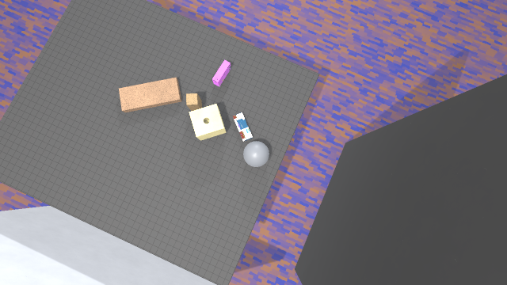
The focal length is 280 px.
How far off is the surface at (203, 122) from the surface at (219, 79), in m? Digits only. 0.129
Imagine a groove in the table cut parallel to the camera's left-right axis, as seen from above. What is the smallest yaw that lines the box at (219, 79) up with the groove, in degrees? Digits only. 59
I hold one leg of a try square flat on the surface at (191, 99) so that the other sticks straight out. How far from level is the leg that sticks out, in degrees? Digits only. 90
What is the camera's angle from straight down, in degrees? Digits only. 8
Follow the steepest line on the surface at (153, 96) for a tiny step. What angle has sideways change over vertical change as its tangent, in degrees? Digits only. 90
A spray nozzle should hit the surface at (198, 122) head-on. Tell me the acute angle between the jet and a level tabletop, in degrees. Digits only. 90
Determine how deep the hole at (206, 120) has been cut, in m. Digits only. 0.029
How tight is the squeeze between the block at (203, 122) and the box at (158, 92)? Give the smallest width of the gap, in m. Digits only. 0.056
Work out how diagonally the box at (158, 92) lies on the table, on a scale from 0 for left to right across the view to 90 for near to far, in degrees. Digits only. 12
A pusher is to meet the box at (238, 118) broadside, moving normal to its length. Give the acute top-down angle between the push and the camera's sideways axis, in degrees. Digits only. 26
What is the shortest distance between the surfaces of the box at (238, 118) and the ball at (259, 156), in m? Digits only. 0.018
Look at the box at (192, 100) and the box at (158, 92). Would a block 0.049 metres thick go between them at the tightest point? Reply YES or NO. NO
